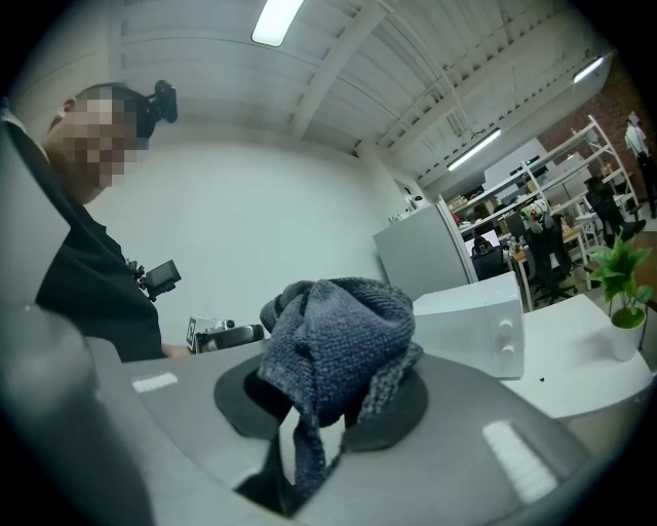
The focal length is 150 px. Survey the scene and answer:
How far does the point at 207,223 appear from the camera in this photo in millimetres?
725

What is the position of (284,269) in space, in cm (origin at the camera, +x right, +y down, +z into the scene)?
(-24.2, 5.7, 86.7)

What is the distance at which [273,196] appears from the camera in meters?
0.993

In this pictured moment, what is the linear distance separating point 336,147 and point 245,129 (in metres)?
1.150

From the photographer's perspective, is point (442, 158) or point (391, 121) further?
point (442, 158)

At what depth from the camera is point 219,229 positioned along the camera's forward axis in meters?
0.749

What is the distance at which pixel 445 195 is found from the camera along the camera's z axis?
9.636 feet

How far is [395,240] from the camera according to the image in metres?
1.047

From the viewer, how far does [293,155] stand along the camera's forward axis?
1.241 metres

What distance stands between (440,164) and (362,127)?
2.217m

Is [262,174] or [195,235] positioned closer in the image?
[195,235]

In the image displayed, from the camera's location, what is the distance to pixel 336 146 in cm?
177.9

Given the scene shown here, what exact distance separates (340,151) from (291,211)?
1.274 m

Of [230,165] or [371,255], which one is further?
[371,255]

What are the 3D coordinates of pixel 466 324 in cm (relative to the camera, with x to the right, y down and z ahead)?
(41.0, 19.0, 34.7)

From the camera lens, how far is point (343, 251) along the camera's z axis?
3.722ft

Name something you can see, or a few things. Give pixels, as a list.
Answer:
- cloth [338,334]

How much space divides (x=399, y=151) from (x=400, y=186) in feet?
2.702
